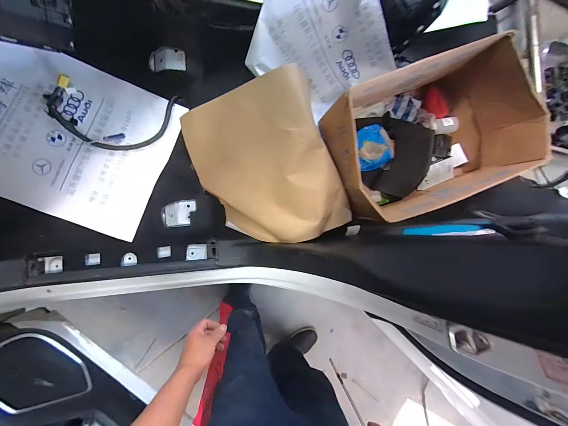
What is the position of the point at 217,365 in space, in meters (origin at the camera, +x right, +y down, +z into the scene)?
(-0.160, 0.365, 0.609)

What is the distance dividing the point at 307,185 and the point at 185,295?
86.6 centimetres

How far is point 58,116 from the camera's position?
67.5 centimetres

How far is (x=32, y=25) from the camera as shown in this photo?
1.997 feet

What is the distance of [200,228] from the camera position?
0.777 m

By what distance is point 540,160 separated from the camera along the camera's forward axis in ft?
2.005

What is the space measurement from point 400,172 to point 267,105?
1.708 feet

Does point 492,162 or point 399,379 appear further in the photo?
point 399,379

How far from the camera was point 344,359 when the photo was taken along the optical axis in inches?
51.43

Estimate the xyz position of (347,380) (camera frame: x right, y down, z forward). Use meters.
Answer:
(0.317, 0.835, 1.269)

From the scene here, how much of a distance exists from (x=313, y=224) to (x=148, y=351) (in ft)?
3.255

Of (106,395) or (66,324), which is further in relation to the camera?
(66,324)

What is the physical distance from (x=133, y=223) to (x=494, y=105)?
107.8 centimetres

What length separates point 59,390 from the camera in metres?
0.531

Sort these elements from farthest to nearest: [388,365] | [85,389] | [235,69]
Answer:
[388,365], [235,69], [85,389]

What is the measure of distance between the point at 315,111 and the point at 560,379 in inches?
30.41

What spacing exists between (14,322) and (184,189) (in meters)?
0.624

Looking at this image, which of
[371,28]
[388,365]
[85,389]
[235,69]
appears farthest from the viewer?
[388,365]

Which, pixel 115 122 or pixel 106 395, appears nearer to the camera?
pixel 106 395

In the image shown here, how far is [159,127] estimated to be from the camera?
0.739 meters

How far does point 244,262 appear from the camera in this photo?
2.400 feet

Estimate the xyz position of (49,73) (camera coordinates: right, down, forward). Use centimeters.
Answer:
(-65.0, -38.7, 70.7)

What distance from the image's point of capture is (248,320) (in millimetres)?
794
